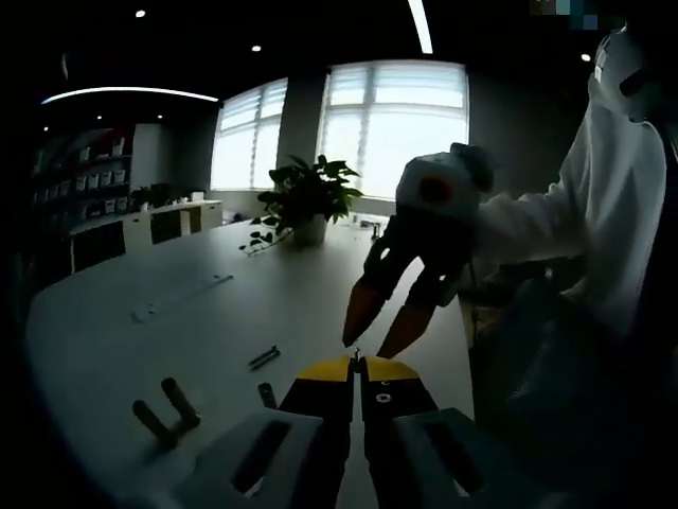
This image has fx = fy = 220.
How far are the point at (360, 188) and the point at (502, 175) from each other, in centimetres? It's about 165.2cm.
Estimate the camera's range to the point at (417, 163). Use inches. 6.5in.
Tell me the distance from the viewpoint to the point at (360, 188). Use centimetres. Its depth is about 255.7cm.
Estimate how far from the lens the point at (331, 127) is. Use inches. Roughly 97.3in from the viewpoint.
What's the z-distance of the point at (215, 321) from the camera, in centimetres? The camera is 34.6cm from the point at (215, 321).
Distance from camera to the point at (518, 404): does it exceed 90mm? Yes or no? Yes
